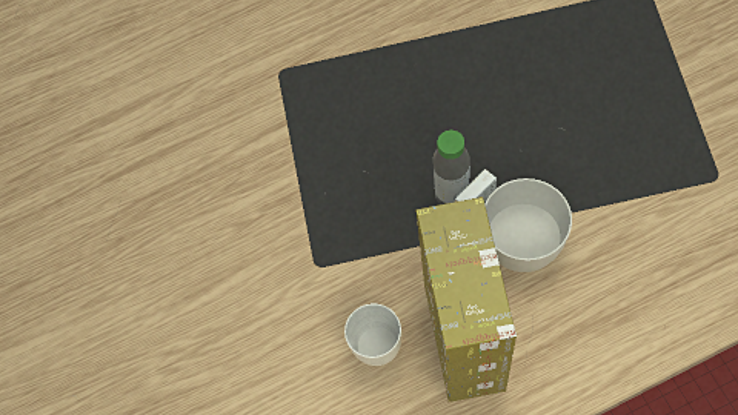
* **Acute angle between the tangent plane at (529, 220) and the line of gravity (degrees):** 90
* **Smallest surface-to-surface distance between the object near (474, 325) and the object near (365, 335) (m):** 0.037
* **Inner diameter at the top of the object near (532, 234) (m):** 0.099
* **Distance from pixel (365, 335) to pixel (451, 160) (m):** 0.230
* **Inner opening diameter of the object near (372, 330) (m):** 0.061
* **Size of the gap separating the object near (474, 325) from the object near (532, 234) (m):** 0.020
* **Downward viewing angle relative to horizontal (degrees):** 65
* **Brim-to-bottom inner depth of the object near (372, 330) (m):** 0.060
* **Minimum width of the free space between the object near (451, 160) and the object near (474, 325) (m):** 0.091
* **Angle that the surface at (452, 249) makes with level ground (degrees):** 0
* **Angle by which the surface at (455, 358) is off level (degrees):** 90
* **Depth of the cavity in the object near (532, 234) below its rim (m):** 0.054
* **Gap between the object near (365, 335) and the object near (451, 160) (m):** 0.164
